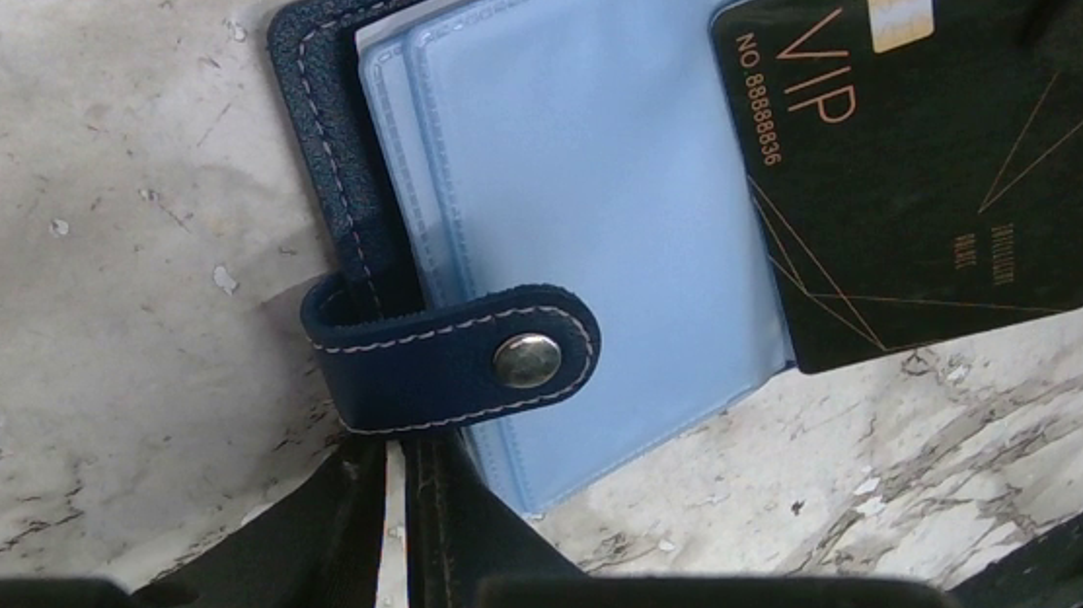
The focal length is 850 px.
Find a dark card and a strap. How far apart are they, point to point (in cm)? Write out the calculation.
Dark card: pixel (920, 141), depth ≈ 13.8 cm
Strap: pixel (410, 367), depth ≈ 11.8 cm
Offset in the image plane ≈ 9.1 cm
Depth offset = 13.8 - 11.8 = 2.0 cm
Distance = sqrt(offset in the image plane^2 + depth offset^2) = sqrt(9.1^2 + 2.0^2) = 9.3 cm
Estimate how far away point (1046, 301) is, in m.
0.157
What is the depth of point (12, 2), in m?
0.096
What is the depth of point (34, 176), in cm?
10.7
